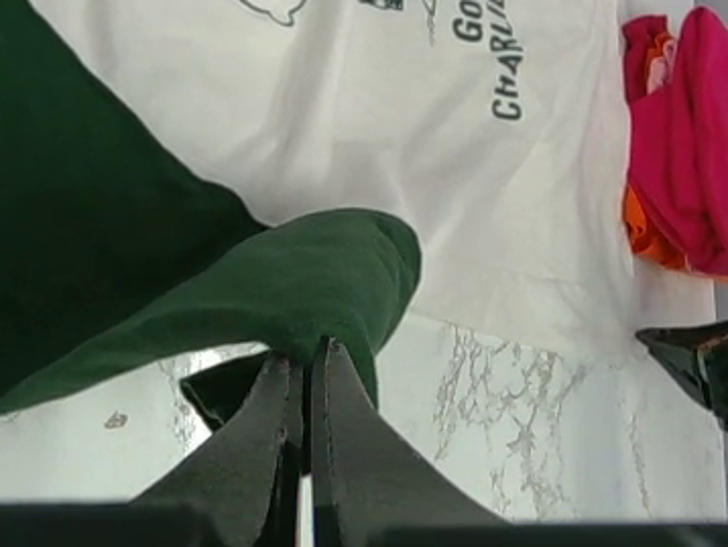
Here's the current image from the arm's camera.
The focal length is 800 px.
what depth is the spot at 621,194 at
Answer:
Roughly 0.697 m
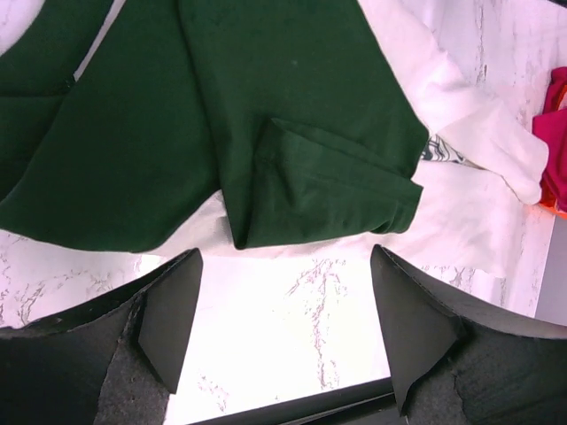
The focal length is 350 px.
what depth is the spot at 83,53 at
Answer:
Roughly 0.170 m
